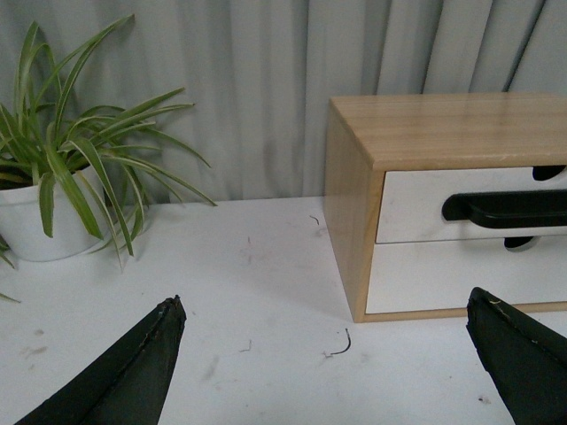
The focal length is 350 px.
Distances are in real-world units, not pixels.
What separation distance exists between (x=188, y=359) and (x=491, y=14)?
0.630 metres

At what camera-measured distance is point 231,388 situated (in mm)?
352

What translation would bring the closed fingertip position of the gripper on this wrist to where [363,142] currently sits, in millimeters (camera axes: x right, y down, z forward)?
(70, -95, 248)

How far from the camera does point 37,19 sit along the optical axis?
501 millimetres

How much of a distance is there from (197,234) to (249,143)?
0.182m

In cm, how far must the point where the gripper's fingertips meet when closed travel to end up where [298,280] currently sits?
39.6

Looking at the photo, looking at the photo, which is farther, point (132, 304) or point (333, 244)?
point (333, 244)

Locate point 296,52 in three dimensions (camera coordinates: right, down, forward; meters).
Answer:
(0.020, -0.259, 0.554)

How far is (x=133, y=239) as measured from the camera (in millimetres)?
575

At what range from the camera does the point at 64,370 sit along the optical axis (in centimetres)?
37.1

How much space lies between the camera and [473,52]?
0.541 m

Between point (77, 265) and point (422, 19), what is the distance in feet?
2.089

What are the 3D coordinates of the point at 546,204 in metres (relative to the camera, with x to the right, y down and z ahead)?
(0.244, -0.012, 0.325)

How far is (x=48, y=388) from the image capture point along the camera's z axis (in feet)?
1.161

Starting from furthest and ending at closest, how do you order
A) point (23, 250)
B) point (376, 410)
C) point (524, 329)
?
point (23, 250), point (376, 410), point (524, 329)

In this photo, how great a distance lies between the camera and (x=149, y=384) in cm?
7.7

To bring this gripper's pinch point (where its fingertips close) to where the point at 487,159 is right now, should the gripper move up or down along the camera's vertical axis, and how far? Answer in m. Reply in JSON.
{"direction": "up", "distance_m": 0.073}

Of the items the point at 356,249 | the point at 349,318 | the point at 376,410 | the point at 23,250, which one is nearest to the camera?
the point at 376,410

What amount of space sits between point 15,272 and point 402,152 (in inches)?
21.68

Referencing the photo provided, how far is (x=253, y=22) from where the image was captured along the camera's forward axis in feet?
1.699

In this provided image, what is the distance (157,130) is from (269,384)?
438 mm

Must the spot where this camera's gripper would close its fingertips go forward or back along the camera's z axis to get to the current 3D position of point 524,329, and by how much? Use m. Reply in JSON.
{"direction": "back", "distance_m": 0.022}

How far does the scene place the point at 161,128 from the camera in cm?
59.3

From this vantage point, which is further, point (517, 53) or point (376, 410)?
point (517, 53)

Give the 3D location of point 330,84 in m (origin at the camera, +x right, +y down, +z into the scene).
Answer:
(0.074, -0.213, 0.565)

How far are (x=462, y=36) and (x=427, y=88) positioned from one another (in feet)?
0.279

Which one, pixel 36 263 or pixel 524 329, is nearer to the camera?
pixel 524 329
